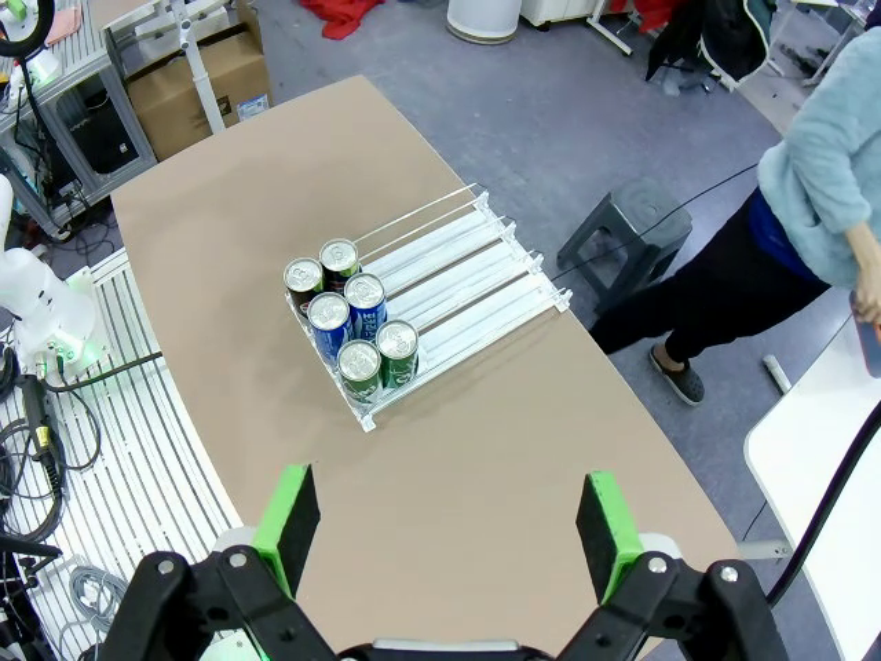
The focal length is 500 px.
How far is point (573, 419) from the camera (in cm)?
71.4
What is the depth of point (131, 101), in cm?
156.8
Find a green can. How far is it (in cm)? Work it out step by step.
Pixel: (395, 336)
Endpoints: (380, 353), (417, 353)
Size in pixels = 417 - 380 = 37 px
True size ~ 4.5 cm
Distance = focal length * true size / size in pixels = 500 * 4.5 / 37 = 60.8 cm
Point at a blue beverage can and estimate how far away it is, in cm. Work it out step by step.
Pixel: (365, 295)
Endpoints: (351, 311), (384, 303)
Size in pixels = sqrt((384 - 351)**2 + (311 - 303)**2) = 34 px
True size ~ 4.3 cm
Distance = focal length * true size / size in pixels = 500 * 4.3 / 34 = 63.2 cm
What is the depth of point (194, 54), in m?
1.453
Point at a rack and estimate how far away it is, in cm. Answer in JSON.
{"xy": [460, 281], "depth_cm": 78.3}
